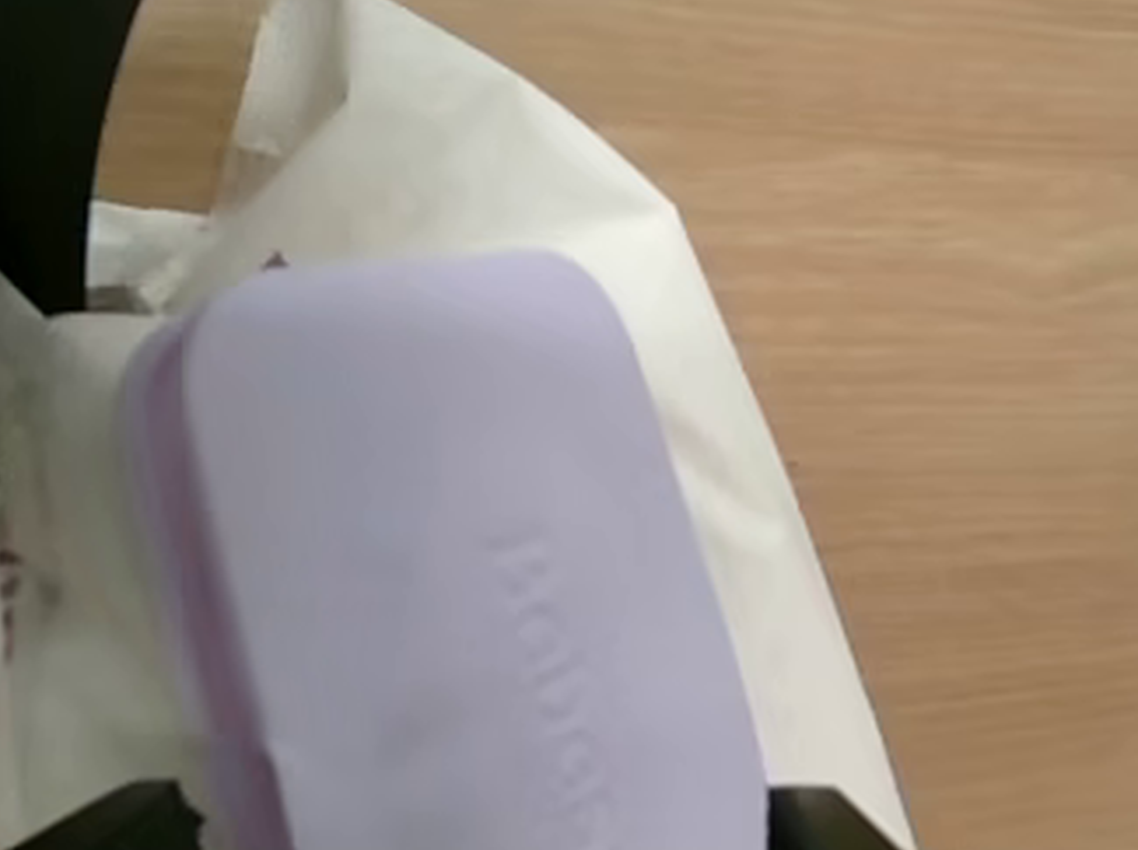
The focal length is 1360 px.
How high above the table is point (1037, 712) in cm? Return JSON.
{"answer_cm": 0.0}
